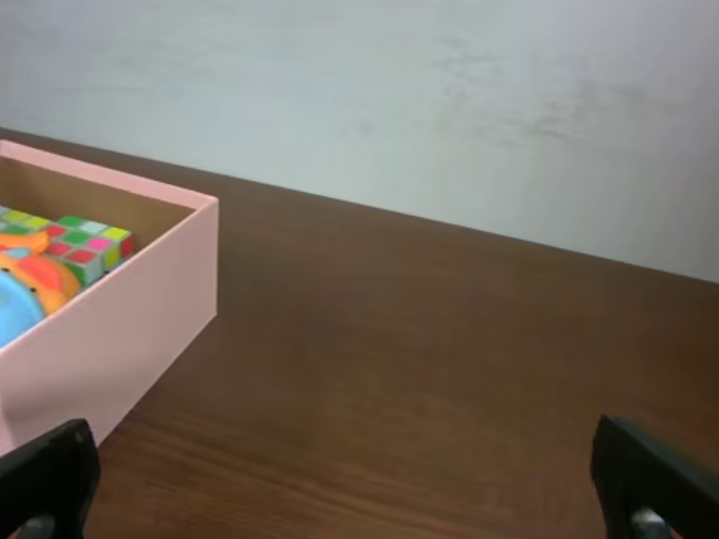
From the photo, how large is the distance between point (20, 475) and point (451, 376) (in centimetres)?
33.4

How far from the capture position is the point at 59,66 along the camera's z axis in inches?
23.59

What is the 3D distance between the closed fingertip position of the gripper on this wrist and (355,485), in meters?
0.208

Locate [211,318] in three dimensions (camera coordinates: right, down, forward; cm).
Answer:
(-11.8, 3.9, 38.3)

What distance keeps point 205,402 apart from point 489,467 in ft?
0.609

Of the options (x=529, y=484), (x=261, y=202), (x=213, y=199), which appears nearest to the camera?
(x=529, y=484)

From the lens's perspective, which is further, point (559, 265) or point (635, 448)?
point (559, 265)

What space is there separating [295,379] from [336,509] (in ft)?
0.328

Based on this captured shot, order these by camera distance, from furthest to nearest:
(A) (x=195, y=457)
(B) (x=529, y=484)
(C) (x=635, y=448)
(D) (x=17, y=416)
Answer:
(B) (x=529, y=484)
(A) (x=195, y=457)
(D) (x=17, y=416)
(C) (x=635, y=448)

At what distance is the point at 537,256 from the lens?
0.588 m

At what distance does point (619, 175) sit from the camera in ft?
1.865

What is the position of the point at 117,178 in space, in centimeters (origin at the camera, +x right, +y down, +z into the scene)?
(-18.1, -6.8, 35.2)

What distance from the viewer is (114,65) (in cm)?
58.8

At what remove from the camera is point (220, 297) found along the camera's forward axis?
41.1cm

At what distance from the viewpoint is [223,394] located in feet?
1.049

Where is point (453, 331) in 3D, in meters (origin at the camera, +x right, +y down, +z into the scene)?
(0.081, 0.054, 0.428)

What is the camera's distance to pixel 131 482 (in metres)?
0.256

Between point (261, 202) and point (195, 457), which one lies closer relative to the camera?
point (195, 457)

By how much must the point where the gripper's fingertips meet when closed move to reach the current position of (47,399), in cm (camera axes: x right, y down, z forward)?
(-14.0, 2.6, 12.3)

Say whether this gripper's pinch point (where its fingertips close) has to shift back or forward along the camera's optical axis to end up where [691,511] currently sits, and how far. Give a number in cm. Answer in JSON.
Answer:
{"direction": "back", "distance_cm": 2.4}

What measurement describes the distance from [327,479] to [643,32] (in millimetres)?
517

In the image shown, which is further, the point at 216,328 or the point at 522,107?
the point at 522,107

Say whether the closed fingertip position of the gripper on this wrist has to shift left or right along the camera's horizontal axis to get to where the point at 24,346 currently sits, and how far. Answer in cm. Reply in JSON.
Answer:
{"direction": "left", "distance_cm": 13.5}

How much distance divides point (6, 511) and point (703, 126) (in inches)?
25.59

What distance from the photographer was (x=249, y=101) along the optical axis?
0.586 metres

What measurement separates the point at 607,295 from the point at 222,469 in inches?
17.30

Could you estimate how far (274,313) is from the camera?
1.325 feet
